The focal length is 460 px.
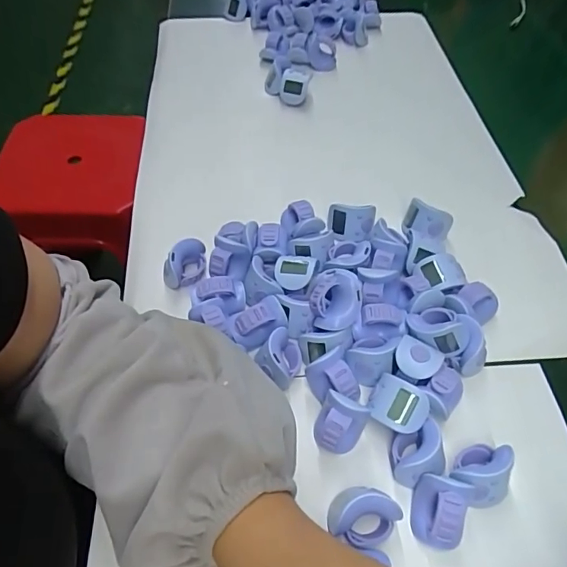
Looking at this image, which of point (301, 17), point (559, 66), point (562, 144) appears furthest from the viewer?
point (562, 144)

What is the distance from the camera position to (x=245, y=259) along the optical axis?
0.37 m

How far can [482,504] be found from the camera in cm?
27.2

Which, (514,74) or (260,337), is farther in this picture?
(514,74)

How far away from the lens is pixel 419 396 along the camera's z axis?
0.943 ft

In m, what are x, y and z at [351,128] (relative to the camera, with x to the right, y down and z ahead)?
(0.101, -0.227, 0.716)

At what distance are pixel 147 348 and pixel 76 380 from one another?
43mm

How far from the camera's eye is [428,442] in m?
0.28

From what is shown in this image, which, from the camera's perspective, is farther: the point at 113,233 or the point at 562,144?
the point at 562,144

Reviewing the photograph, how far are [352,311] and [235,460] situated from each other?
146 millimetres

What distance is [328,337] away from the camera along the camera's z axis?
31.8 centimetres

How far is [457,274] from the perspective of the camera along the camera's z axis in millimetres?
358

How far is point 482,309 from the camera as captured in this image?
1.162ft

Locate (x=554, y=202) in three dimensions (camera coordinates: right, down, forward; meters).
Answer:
(0.989, -0.286, 1.749)

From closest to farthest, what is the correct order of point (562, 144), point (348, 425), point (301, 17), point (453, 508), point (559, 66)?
1. point (453, 508)
2. point (348, 425)
3. point (301, 17)
4. point (559, 66)
5. point (562, 144)

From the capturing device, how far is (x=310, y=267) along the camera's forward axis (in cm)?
35.8

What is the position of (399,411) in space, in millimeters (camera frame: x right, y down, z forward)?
(73, 81, 287)

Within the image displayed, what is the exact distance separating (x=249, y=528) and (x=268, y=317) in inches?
6.09

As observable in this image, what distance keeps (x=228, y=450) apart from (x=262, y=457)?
0.056ft

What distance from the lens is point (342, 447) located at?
0.29 meters

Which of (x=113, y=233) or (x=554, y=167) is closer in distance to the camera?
(x=113, y=233)

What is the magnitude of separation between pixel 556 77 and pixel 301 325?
38.85 inches

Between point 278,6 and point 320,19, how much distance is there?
2.23 inches
